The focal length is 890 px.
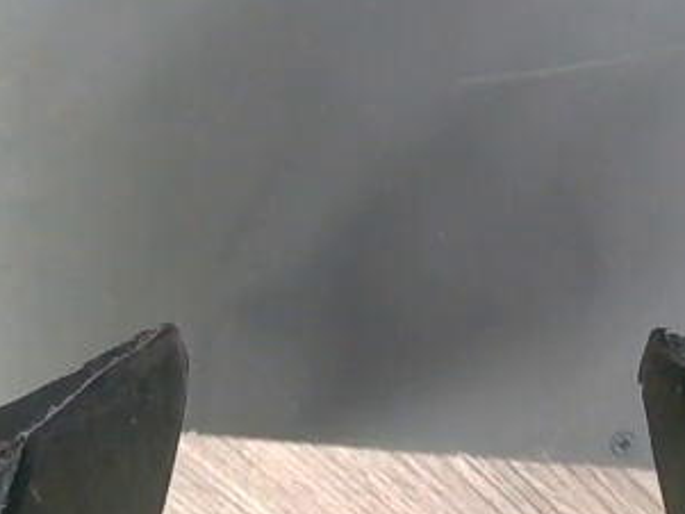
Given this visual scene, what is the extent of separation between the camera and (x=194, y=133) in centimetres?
15.9

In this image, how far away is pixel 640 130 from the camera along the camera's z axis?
16.6 cm

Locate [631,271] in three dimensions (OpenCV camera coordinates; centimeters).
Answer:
(5.8, 0.3, 17.3)

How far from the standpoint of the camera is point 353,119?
16.1cm

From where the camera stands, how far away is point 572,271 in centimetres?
17.2

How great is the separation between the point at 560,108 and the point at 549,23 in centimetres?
1.6

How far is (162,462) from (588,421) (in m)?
0.087

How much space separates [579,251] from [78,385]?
0.097 meters

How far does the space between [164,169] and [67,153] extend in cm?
1.6

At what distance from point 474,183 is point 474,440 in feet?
0.172

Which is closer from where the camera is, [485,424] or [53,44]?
[53,44]

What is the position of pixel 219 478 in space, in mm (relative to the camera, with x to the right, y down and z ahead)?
(-30, 54, 223)

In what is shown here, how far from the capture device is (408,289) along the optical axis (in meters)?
0.169

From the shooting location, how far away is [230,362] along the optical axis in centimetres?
16.9

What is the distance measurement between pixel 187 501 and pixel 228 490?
10mm

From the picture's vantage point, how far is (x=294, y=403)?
0.172 metres

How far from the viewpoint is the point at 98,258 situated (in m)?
0.162

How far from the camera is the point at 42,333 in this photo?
0.164m

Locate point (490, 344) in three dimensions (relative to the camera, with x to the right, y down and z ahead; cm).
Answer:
(2.9, 1.7, 17.4)
